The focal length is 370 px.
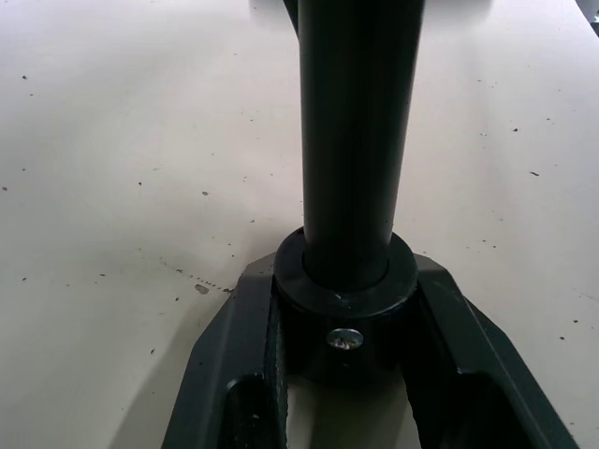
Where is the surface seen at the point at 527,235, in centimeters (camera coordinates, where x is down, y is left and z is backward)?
(0.4, -7.8, -12.4)

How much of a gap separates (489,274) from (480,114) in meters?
0.100

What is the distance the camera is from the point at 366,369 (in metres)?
0.074

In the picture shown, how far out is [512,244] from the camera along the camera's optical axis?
0.121 m

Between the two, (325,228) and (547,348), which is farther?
(547,348)

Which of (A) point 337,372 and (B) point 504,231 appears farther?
(B) point 504,231

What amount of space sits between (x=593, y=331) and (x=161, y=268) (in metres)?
0.124

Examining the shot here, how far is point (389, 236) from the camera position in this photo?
6.9 centimetres

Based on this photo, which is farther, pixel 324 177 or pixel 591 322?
pixel 591 322

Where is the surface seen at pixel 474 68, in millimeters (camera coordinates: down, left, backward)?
(-89, -101, -208)

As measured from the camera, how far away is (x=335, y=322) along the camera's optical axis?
6.5 centimetres

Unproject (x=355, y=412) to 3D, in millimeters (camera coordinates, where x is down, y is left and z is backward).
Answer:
(43, -13, -84)

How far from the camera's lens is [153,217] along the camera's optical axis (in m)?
0.124

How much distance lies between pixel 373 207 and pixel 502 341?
32mm

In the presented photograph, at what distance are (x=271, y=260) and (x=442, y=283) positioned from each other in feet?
0.119

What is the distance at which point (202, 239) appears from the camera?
0.119 meters

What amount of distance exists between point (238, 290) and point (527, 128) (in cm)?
16.6

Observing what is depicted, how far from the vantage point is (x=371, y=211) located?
0.203 ft

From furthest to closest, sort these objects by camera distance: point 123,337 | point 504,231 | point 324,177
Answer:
point 504,231
point 123,337
point 324,177

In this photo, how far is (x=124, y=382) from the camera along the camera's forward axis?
3.46 inches

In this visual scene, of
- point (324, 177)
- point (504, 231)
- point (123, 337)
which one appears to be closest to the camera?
point (324, 177)

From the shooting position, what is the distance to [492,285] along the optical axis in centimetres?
10.9
